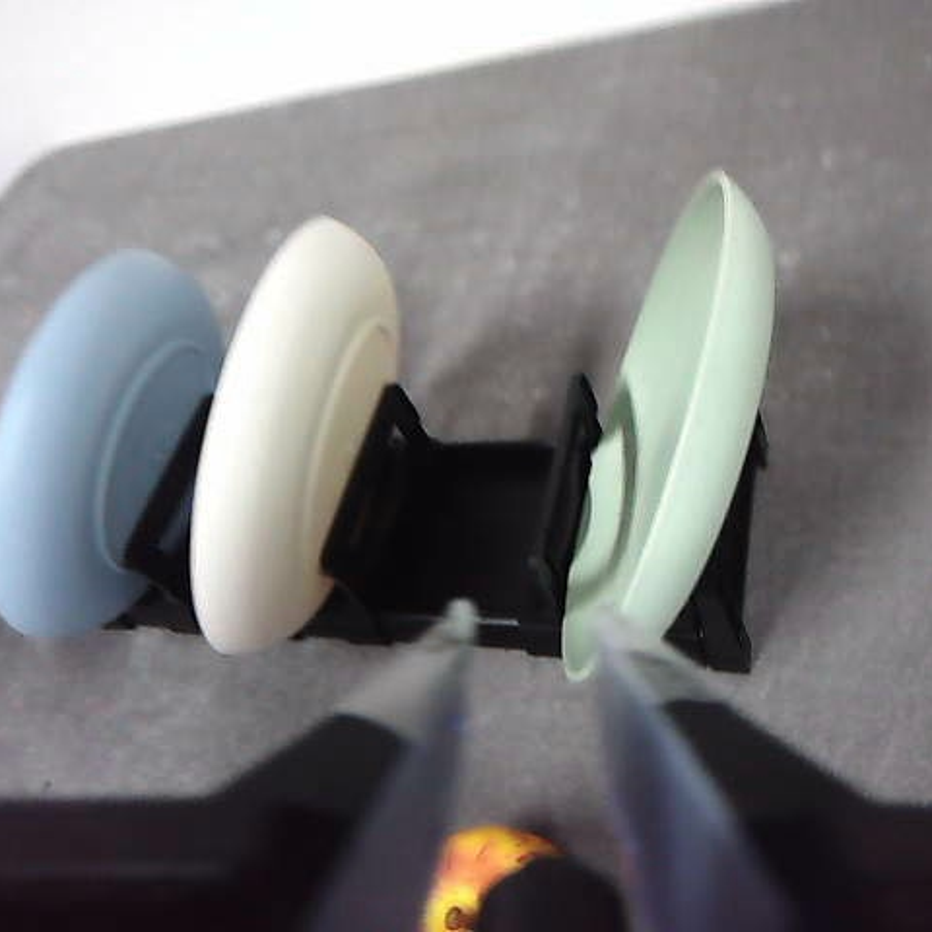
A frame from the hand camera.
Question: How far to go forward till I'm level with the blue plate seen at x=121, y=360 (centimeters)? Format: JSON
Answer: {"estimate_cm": 27.3}

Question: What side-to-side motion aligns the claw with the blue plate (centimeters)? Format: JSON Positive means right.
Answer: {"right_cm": -18.7}

